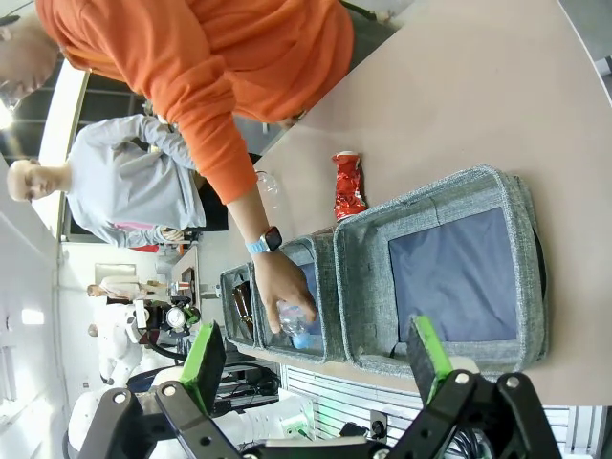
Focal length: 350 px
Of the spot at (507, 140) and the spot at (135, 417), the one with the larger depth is the spot at (507, 140).
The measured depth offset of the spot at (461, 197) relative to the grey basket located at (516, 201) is 11 centimeters.
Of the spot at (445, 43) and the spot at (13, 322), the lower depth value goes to the spot at (445, 43).
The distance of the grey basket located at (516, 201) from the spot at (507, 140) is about 11 centimeters.
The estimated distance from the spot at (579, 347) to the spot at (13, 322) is 420 centimeters.
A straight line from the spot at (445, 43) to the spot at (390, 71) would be 12 centimeters long.
